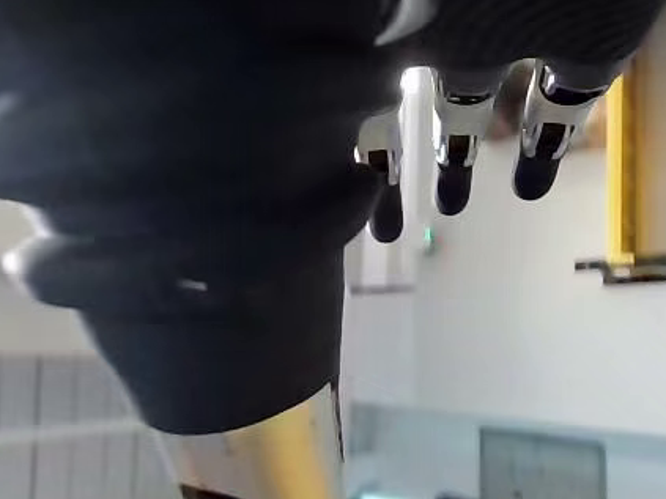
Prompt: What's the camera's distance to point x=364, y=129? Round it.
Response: 0.20 m

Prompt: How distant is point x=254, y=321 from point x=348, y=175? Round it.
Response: 0.03 m

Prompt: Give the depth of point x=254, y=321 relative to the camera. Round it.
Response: 0.08 m

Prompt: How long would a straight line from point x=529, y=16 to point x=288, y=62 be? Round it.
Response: 0.04 m

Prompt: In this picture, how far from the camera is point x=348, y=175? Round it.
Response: 0.08 m

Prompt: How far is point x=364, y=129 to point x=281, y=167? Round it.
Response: 0.14 m

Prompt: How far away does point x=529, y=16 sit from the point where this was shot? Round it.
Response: 0.08 m

